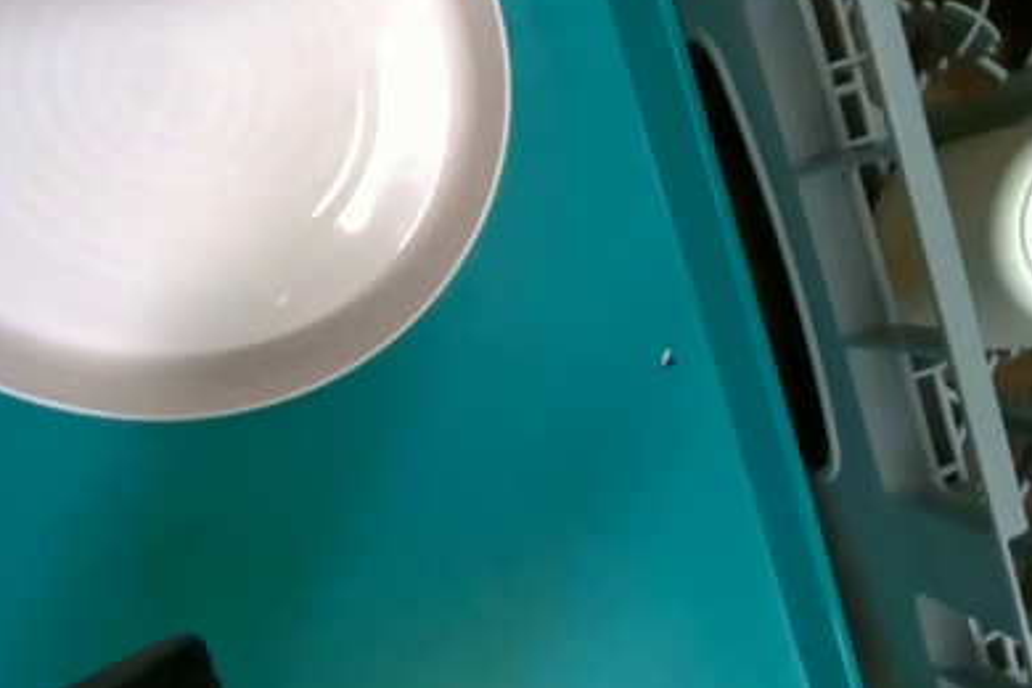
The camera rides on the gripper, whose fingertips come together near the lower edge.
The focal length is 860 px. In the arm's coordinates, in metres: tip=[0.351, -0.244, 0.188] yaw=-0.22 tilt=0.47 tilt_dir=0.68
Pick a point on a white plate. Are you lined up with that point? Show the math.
White plate: at (149, 101)
Spot straight below the gripper: (449, 428)
Gap right in the picture ~ -0.083 m
Gap up in the picture ~ 0.096 m
Picture right, in the arm's axes = (cos(yaw), sin(yaw)) = (cos(-0.22), sin(-0.22)) = (0.976, -0.218)
Picture up, in the arm's axes = (-sin(yaw), cos(yaw)) = (0.218, 0.976)
Move = gap right * picture right + gap up * picture up = -0.083 * (0.976, -0.218) + 0.096 * (0.218, 0.976) = (-0.060, 0.112) m
Target = tip + move = (0.351, -0.244) + (-0.060, 0.112) = (0.291, -0.132) m
Distance to move = sqrt((-0.060)**2 + 0.112**2) = 0.127 m
Lined up (within 0.02 m)? 0.127 >= 0.02, so no
